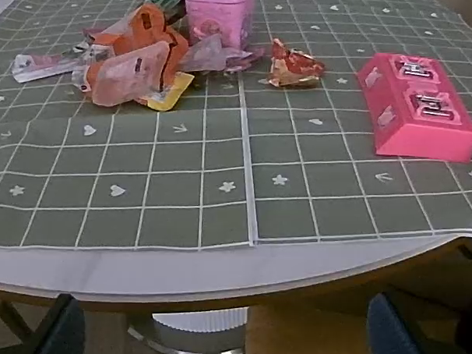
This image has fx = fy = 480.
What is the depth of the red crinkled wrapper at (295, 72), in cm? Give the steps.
Actual size ≈ 6.0 cm
Edge pixels: (271, 60), (316, 83)
Apparent size = √((316 − 271)² + (83 − 60)²) = 51 px
Depth = focal length × actual size ÷ apparent size = 480 × 6.0 ÷ 51 = 56.5 cm
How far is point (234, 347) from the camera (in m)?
1.074
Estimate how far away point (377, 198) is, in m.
0.405
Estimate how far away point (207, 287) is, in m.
0.337
